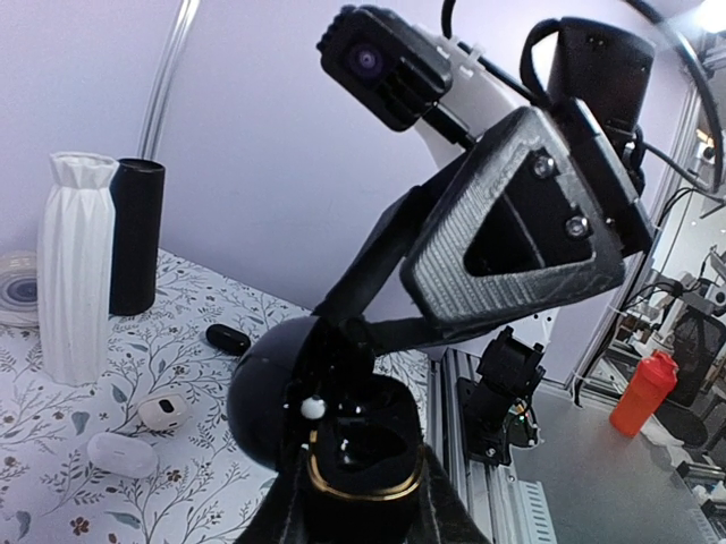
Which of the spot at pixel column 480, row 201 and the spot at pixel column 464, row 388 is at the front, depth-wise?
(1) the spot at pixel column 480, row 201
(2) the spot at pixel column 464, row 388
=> (1)
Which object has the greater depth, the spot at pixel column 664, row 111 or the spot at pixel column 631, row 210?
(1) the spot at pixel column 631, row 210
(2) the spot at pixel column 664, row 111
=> (2)
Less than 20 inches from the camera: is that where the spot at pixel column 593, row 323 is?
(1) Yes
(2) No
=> (2)
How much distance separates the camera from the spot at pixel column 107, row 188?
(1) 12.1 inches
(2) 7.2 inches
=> (1)
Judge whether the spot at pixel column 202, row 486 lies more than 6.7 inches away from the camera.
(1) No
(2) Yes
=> (2)
